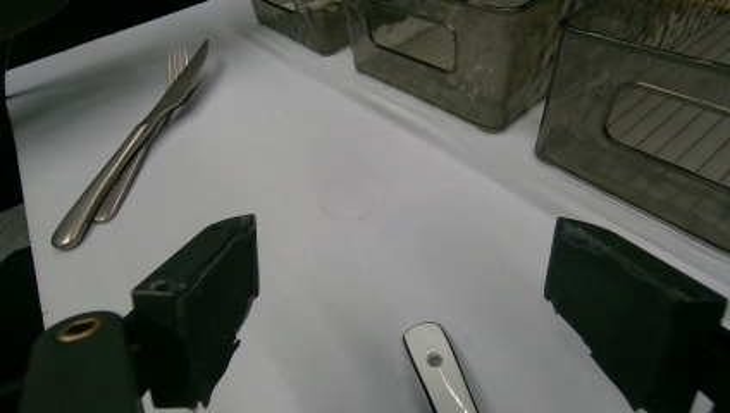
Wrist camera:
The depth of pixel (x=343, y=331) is 16.5 centimeters.
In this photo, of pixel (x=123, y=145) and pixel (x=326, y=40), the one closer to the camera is pixel (x=123, y=145).
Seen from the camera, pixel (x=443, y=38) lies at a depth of 33.6 centimeters.
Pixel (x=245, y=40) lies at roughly 40.6 centimeters from the camera.
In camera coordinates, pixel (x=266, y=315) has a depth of 17.6 centimeters.
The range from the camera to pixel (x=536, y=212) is 19.2 centimeters.
